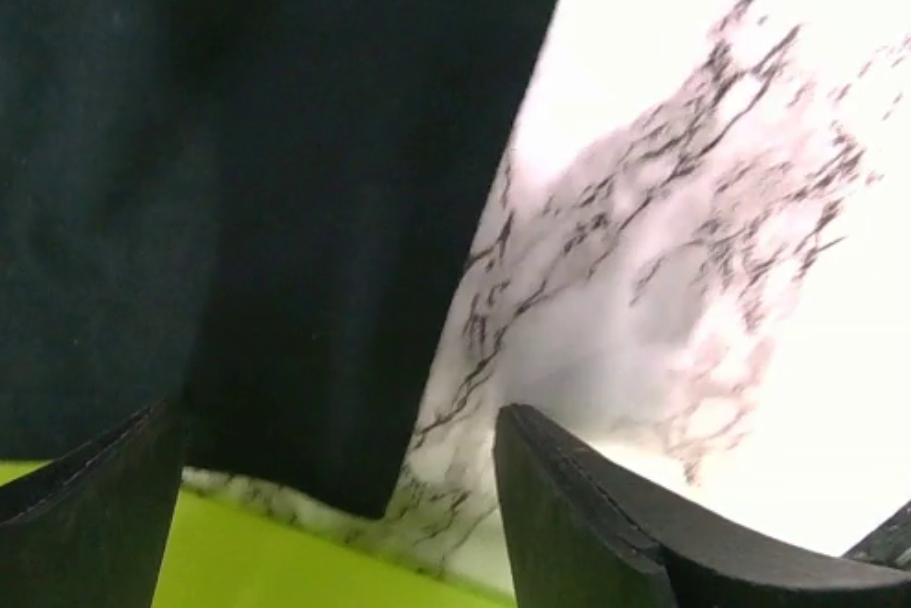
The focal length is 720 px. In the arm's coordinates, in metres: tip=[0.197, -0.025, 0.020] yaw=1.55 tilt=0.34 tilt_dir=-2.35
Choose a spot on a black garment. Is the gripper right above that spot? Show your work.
Black garment: pixel (133, 146)
Going straight down, the gripper lands at: (356, 398)
Error right in the image: about -0.039 m
Error up in the image: about 0.055 m
Image right, in the arm's axes = (cos(yaw), sin(yaw)) = (cos(1.55), sin(1.55)) = (0.021, 1.000)
Image up, in the arm's axes = (-sin(yaw), cos(yaw)) = (-1.000, 0.021)
Move = error right * image right + error up * image up = -0.039 * (0.021, 1.000) + 0.055 * (-1.000, 0.021) = (-0.056, -0.038) m
Target = tip + move = (0.197, -0.025) + (-0.056, -0.038) = (0.141, -0.063) m
Distance to move = sqrt((-0.056)^2 + (-0.038)^2) = 0.068 m
Lined up (within 0.02 m)? 0.068 >= 0.02, so no
